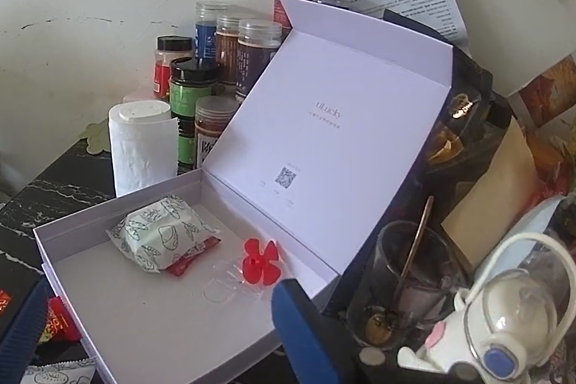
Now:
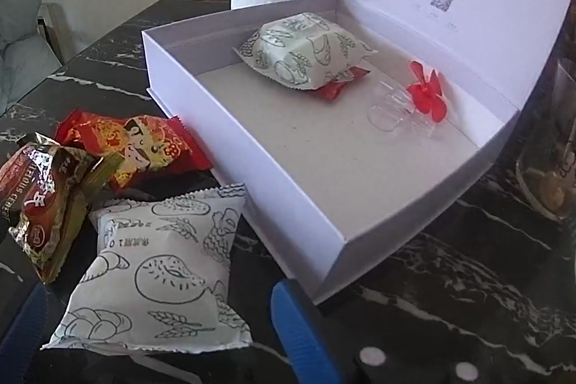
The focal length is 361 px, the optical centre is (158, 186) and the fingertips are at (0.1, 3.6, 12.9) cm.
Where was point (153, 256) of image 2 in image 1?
out of view
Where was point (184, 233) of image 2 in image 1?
out of view
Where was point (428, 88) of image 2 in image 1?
[261, 260]
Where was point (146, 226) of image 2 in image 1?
out of view
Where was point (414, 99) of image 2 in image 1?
[245, 273]
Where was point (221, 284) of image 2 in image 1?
out of view
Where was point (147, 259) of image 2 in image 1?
out of view
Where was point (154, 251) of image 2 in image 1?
out of view
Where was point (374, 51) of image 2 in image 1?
[217, 231]
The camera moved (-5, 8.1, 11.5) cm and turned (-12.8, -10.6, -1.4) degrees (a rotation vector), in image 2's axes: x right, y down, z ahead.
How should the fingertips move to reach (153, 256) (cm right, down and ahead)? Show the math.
In image 1: out of view, so can't triangulate
Estimated depth ≈ 14.2 cm
Right of the camera = (x − centre x) × depth ÷ focal length = (153 − 158) × 14.2 ÷ 361 = -0.2 cm
Down from the camera = (y − centre y) × depth ÷ focal length = (256 − 186) × 14.2 ÷ 361 = 2.8 cm
From the fingertips = (right, down, depth) − fingertips = (-0.2, 2.8, 14.2) − (0.1, 3.6, 12.9) = (-0.3, -0.8, 1.3) cm
Between the fingers? maybe
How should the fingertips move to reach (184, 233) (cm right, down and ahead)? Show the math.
In image 1: out of view, so can't triangulate
Estimated depth ≈ 15.4 cm
Right of the camera = (x − centre x) × depth ÷ focal length = (184 − 158) × 15.4 ÷ 361 = 1.1 cm
Down from the camera = (y − centre y) × depth ÷ focal length = (233 − 186) × 15.4 ÷ 361 = 2.0 cm
From the fingertips = (right, down, depth) − fingertips = (1.1, 2.0, 15.4) − (0.1, 3.6, 12.9) = (1.0, -1.6, 2.5) cm
Between the fingers? no
